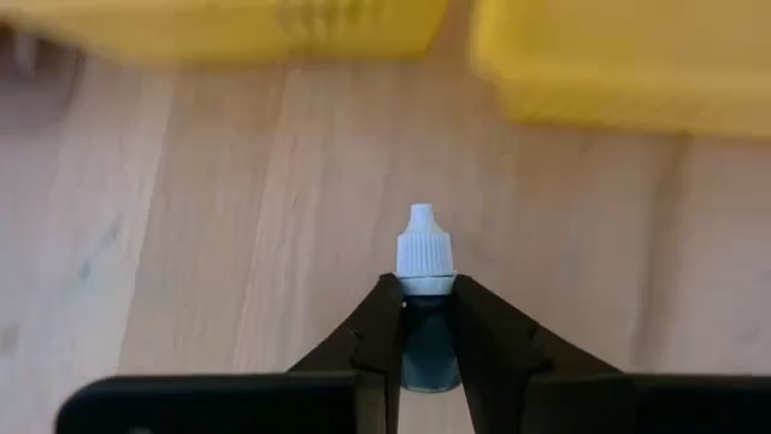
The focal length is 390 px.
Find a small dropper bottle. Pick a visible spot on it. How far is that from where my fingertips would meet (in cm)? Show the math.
Where the fingertips would meet: at (424, 288), depth ≈ 11.0 cm
Small dropper bottle: at (424, 261), depth ≈ 10.0 cm
Ahead = object depth - fingertip depth = 10.0 - 11.0 = -1.0 cm
Right of the fingertips ≈ -0.1 cm
Down from the fingertips ≈ -0.9 cm
Distance = √(ahead² + right² + down²) = √((-1.0)² + (-0.1)² + (-0.9)²) = 1.3 cm
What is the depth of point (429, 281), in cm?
9.8
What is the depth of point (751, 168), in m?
0.13
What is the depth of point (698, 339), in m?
0.13
